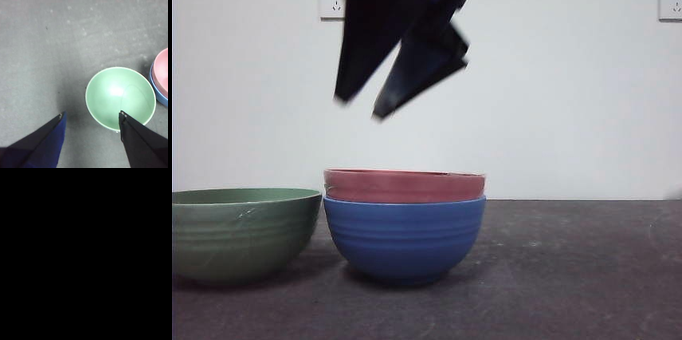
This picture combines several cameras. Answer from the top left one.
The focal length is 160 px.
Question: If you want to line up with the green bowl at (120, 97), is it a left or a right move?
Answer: right

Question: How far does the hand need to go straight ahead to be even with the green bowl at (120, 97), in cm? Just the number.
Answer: 25.8

